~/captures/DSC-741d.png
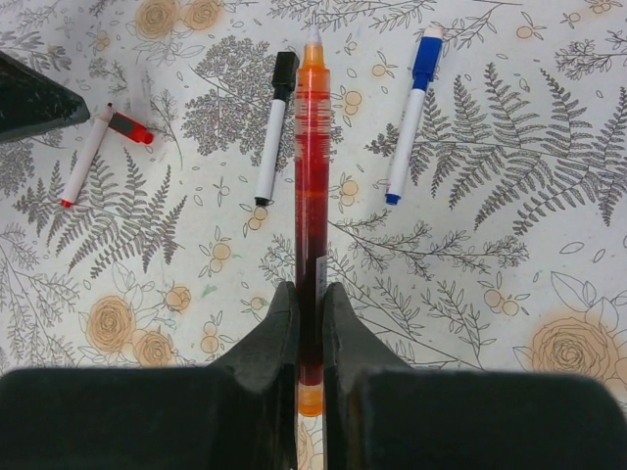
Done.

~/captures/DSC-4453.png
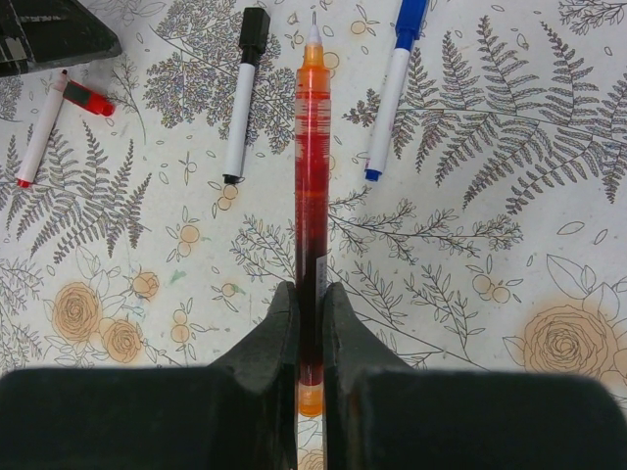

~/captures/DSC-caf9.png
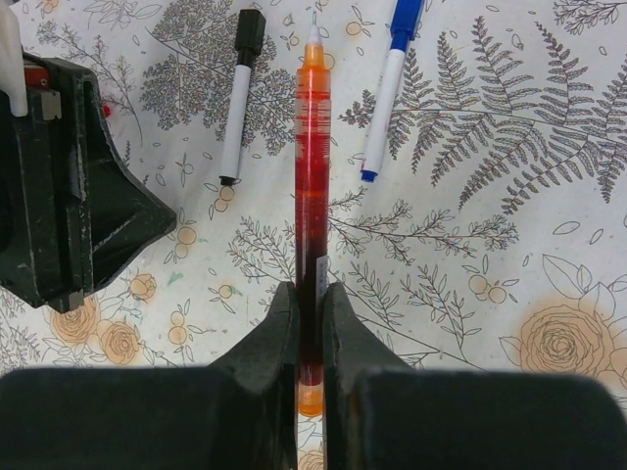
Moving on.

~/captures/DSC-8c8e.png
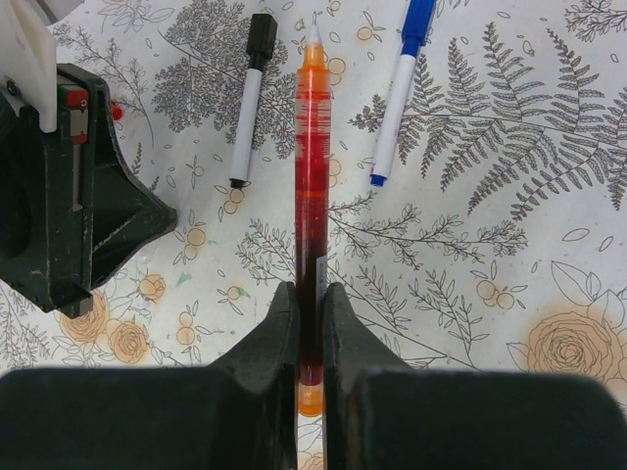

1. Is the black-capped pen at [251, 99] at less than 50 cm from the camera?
Yes
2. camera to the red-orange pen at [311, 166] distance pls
11.5 cm
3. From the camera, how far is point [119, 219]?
21.7 cm
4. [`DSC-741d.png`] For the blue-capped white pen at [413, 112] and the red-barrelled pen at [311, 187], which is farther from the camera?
The blue-capped white pen
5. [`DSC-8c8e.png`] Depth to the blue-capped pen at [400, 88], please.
22.5 cm
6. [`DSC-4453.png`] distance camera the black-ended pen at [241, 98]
24.7 cm
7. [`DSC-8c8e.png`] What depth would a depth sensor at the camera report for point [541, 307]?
20.5 cm
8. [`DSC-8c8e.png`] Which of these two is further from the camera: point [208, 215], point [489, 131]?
Point [208, 215]
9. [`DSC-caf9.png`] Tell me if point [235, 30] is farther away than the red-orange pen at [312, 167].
Yes
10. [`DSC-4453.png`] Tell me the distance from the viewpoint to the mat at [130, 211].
27.3 cm
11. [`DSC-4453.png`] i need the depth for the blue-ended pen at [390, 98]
22.4 cm
